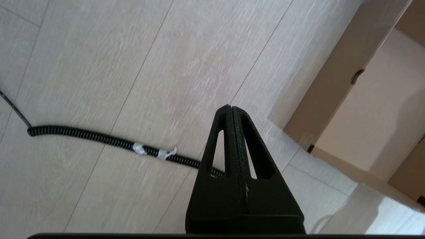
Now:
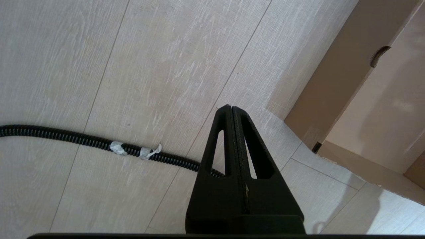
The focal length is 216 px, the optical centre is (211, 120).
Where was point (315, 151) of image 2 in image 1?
[309, 151]
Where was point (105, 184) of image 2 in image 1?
[123, 182]
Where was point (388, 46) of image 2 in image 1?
[363, 69]
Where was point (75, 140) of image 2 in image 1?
[102, 140]
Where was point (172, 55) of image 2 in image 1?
[191, 71]
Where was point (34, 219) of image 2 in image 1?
[53, 215]
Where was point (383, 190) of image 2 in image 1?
[371, 197]
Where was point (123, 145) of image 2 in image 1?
[143, 146]
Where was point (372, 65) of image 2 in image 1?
[352, 83]
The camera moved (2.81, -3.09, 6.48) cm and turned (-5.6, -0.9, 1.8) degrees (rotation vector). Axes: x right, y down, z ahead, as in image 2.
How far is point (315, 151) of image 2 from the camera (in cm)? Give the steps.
Same point in image 1: (309, 151)
Lens distortion: small
Without the rotation = (309, 151) rotated by (5.6, 0.9, -1.8) degrees = (313, 127)
Disparity in y = 127 - 151 = -24 px
Pixels from centre = 127 - 120 = 7 px
Depth = (focal length × move down - pixels from centre × move ahead) / disparity = (216 × (-3.09) - 7 × 6.48) / (-24) = (-667.44 - 45.36) / (-24) = -712.8 / (-24) = 29.7 cm
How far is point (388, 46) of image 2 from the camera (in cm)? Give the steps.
Same point in image 1: (363, 69)
Lens distortion: small
Without the rotation = (363, 69) rotated by (5.6, 0.9, -1.8) degrees = (371, 40)
Disparity in x = 371 - 388 = -17 px
Pixels from centre = 371 - 211 = 160 px
Depth = (focal length × move right - pixels from centre × move ahead) / disparity = (216 × 2.81 - 160 × 6.48) / (-17) = (606.96 - 1036.8) / (-17) = -429.84 / (-17) = 25.3 cm
